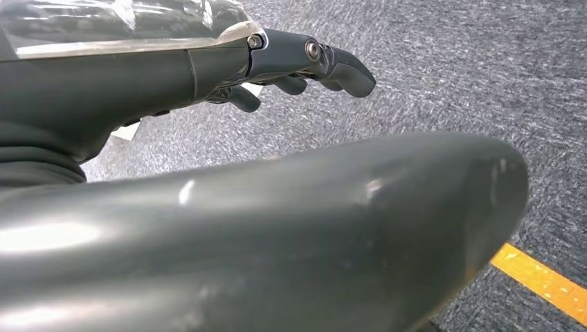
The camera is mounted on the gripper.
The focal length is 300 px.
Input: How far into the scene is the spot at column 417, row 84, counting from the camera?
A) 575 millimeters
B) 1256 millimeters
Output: A) 575 millimeters
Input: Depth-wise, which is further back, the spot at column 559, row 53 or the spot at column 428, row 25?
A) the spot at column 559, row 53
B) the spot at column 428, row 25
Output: B) the spot at column 428, row 25
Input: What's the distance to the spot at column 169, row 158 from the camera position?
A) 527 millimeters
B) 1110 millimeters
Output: B) 1110 millimeters
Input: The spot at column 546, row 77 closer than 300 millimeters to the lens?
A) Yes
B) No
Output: B) No
